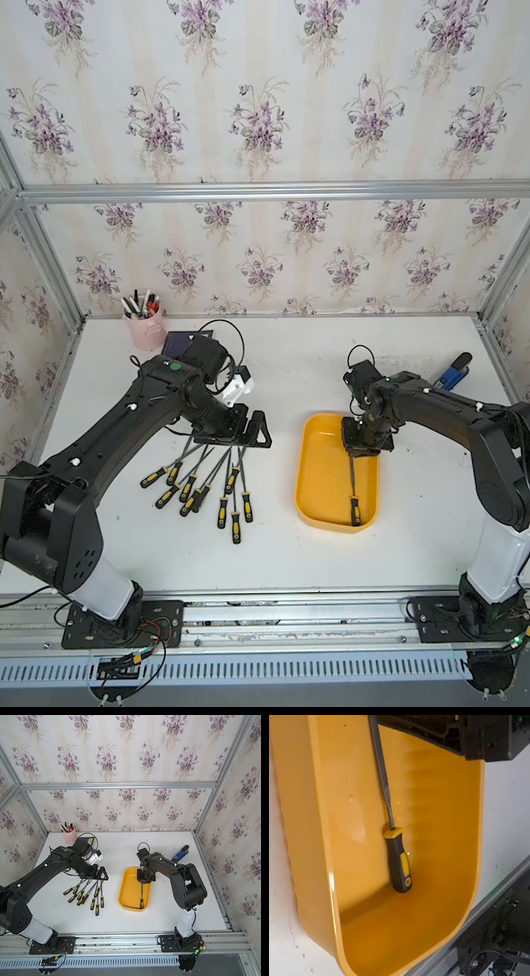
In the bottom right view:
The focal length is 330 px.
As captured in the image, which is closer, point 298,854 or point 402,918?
point 298,854

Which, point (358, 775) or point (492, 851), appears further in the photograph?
point (492, 851)

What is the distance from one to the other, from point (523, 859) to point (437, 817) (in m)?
0.25

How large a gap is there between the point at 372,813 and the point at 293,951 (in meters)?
0.13

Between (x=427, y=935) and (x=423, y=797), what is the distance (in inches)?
4.75

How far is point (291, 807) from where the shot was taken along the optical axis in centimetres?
22.4

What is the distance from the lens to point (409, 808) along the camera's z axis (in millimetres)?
352

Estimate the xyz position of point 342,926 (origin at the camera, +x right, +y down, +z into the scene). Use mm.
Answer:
(-50, 69, 304)

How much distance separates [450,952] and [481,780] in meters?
0.22

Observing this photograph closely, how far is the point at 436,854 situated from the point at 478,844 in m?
0.04

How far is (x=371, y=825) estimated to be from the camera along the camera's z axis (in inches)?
12.49

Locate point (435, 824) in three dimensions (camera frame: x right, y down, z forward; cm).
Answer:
(2.9, -1.8, 35.7)

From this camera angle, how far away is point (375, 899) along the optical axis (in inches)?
13.14

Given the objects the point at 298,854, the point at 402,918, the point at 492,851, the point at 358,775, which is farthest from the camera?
the point at 492,851

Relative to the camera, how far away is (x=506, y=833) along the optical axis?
515 millimetres

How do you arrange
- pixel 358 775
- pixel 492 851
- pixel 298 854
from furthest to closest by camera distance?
pixel 492 851 > pixel 358 775 > pixel 298 854

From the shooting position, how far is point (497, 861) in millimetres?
511

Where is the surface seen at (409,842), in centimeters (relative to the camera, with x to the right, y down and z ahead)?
(0.6, -0.2, 35.9)

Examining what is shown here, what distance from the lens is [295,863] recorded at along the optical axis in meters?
0.24

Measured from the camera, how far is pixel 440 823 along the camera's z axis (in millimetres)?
356

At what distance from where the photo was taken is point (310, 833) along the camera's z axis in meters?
0.21

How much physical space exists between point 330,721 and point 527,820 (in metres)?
0.36

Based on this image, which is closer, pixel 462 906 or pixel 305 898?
pixel 305 898
